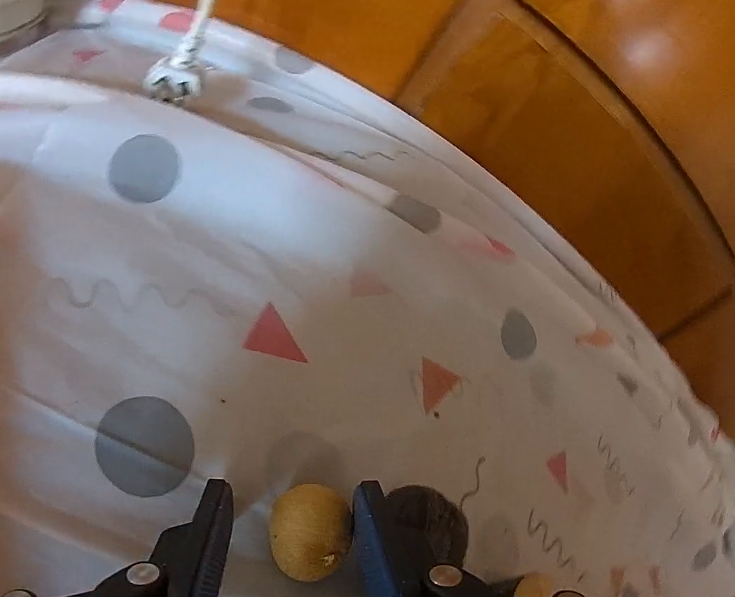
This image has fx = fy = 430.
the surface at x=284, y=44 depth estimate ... 297 millimetres
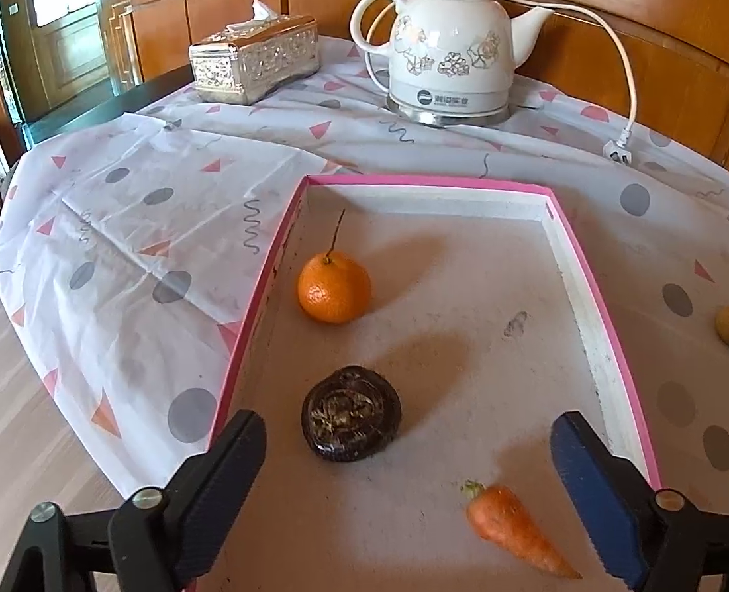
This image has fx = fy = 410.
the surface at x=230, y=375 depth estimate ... 179 millimetres
